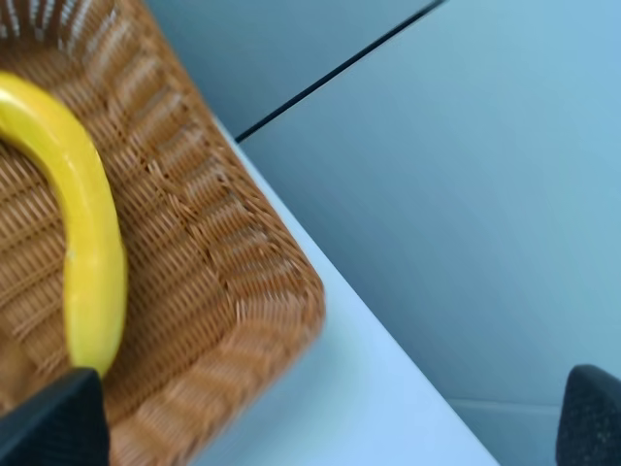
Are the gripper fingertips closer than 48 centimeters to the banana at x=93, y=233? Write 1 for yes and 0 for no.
1
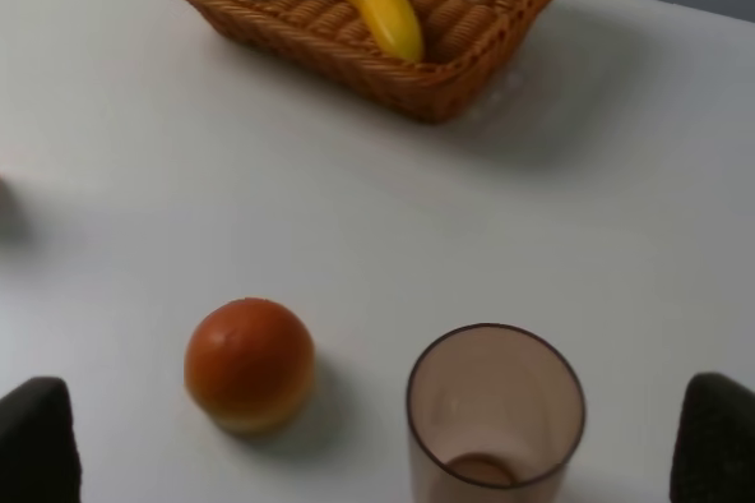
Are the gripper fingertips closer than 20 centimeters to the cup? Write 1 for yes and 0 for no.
0
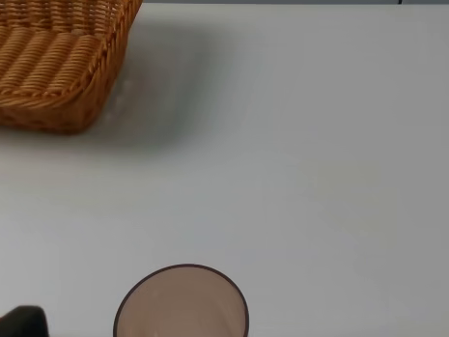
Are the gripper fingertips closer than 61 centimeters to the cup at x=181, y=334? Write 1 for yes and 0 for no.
1
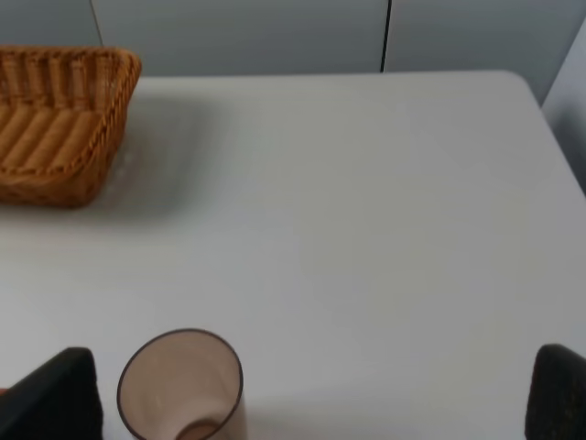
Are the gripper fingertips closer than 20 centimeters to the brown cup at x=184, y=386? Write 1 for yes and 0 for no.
0
